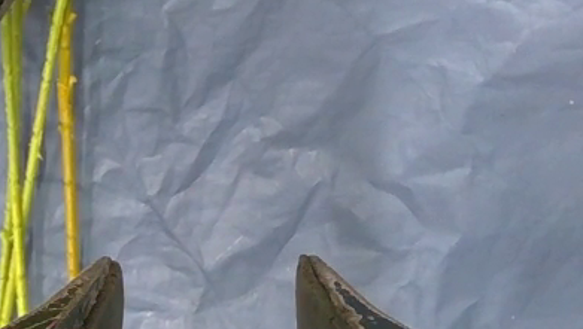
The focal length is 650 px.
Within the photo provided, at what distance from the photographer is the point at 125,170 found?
31.3 cm

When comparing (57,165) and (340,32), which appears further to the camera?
(57,165)

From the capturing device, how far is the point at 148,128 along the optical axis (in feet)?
1.024

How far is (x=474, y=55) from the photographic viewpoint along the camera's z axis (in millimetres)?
280

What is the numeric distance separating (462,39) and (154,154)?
0.490 feet

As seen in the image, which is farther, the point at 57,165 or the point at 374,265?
the point at 57,165

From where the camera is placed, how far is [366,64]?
290mm

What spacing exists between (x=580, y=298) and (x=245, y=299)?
137mm

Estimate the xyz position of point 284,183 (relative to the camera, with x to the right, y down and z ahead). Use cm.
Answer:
(-0.4, 0.9, 29.3)

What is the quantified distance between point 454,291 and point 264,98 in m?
0.117

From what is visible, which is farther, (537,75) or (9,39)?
(9,39)

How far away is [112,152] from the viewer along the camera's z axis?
31.6cm

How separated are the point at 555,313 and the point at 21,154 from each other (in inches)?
10.32

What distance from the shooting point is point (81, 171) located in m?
0.320

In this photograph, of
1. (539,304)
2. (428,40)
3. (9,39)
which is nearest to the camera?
(539,304)

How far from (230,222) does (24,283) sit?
115 millimetres

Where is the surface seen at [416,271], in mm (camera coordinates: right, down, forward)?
(52, 45, 276)

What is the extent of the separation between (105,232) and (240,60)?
10.8 centimetres

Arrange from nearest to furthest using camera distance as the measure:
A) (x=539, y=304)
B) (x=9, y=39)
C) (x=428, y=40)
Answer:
(x=539, y=304), (x=428, y=40), (x=9, y=39)

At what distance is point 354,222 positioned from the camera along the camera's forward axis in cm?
28.5

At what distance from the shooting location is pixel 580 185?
0.265 meters

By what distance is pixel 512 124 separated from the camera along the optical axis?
27.4 cm

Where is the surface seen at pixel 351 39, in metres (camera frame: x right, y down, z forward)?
(0.026, -0.056, 0.293)
